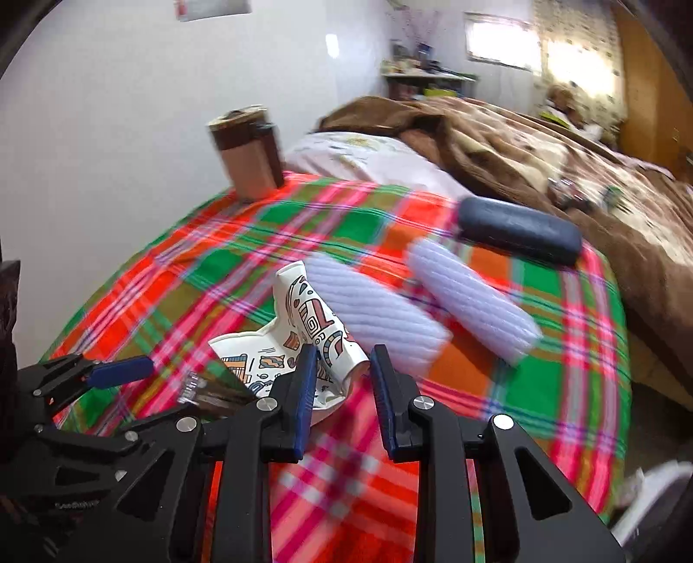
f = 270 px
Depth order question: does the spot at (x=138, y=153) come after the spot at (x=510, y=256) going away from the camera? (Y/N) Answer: Y.
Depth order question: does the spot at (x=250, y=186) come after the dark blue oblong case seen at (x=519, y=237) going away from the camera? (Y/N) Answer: Y.
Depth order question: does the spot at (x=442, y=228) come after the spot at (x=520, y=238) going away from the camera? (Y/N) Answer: Y.
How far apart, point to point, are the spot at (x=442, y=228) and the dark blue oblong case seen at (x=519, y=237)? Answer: 8.2 centimetres.
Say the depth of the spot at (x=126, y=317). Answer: 22.2 centimetres.
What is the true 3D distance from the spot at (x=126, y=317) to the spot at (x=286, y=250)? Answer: 19.7 centimetres.
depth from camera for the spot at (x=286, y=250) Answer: 26.3 centimetres.
